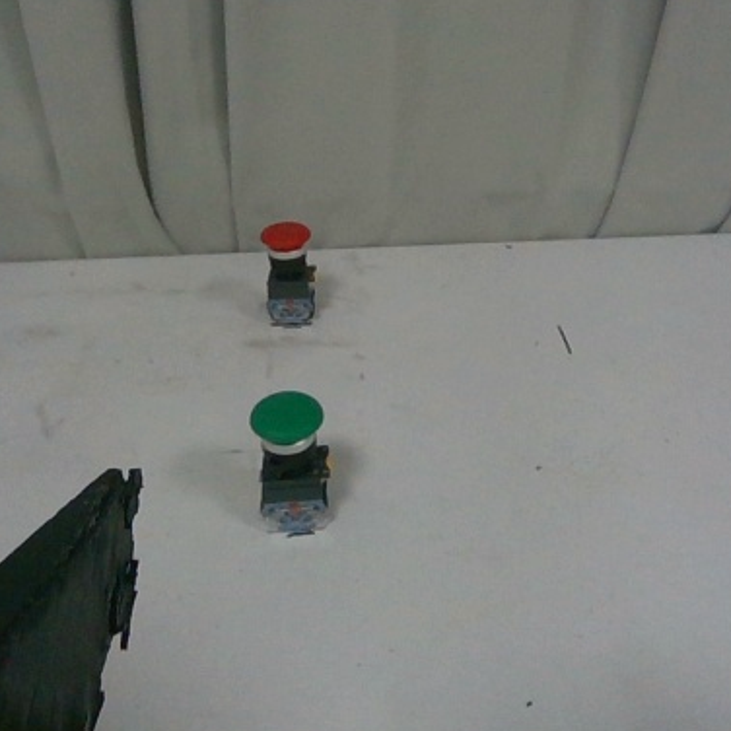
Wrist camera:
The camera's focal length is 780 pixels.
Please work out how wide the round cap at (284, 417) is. around 36 mm
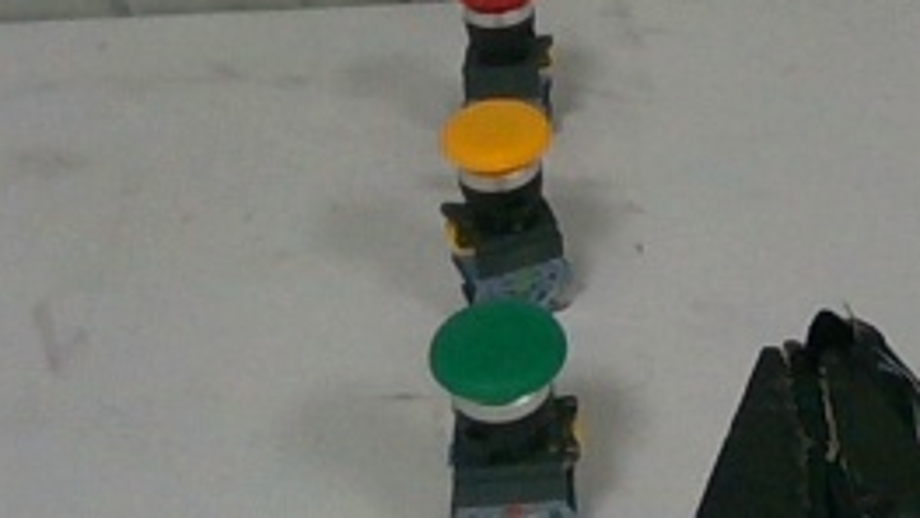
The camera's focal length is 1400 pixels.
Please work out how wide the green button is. around 36 mm
